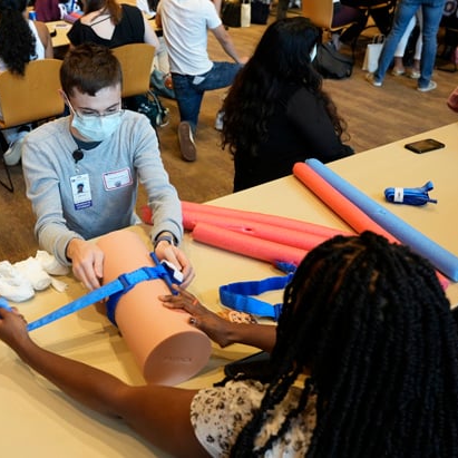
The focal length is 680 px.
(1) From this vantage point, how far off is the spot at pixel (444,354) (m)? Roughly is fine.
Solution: 1.2 metres
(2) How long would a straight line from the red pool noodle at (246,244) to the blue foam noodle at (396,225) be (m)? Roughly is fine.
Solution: 0.4 metres
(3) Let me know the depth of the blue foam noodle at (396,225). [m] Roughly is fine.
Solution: 1.9 metres
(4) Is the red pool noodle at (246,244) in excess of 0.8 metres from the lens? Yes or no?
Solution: yes
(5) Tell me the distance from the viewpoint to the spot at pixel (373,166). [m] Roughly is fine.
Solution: 2.3 metres
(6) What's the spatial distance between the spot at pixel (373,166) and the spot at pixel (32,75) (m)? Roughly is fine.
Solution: 1.7 metres
